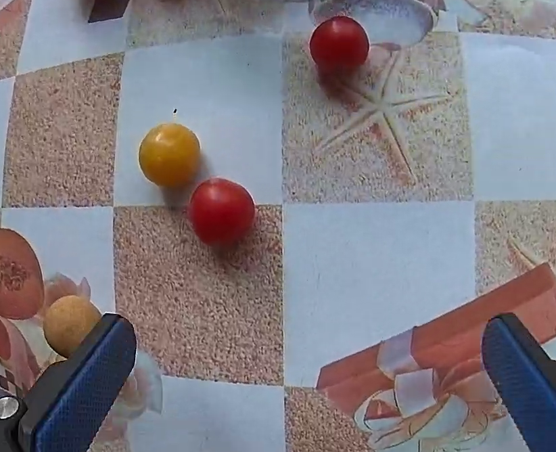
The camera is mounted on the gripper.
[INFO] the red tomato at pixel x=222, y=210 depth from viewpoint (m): 0.127
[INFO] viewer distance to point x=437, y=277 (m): 0.133
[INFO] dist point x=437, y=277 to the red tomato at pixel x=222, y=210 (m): 0.074
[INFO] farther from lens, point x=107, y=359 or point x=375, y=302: point x=375, y=302
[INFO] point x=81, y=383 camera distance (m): 0.084
